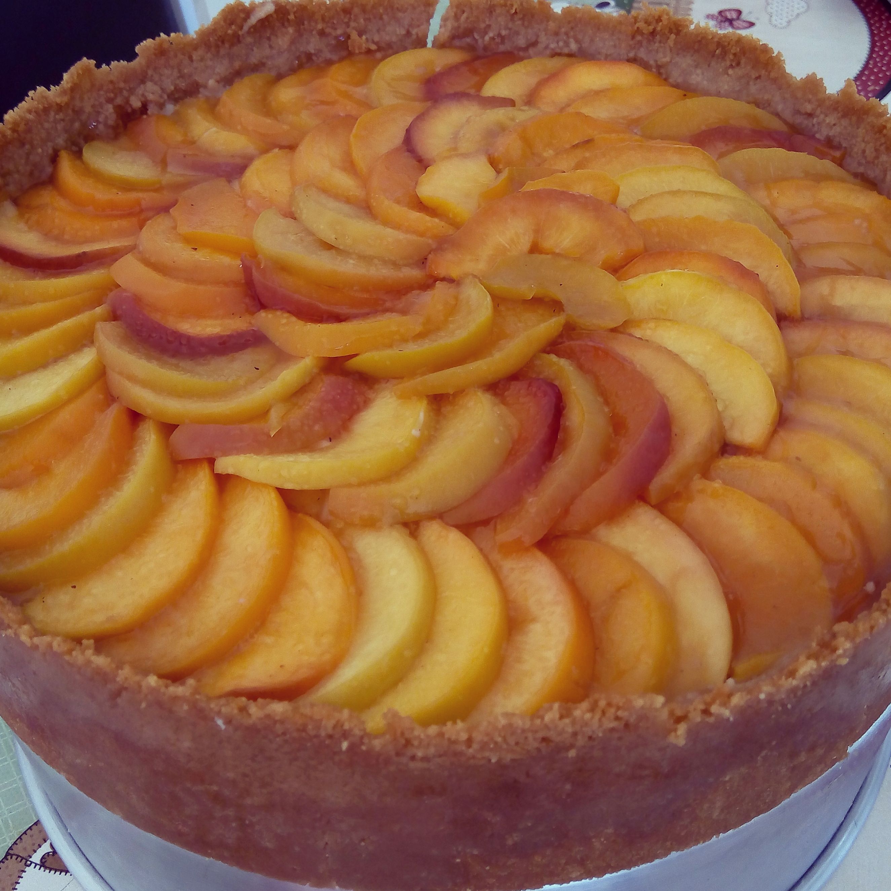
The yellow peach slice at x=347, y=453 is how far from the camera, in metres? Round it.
~0.35 metres
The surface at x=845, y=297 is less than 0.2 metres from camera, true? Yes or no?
no
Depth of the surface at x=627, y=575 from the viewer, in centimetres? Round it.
~33 centimetres
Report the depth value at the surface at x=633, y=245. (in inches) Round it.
~16 inches
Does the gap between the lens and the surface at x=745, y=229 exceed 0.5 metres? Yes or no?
no
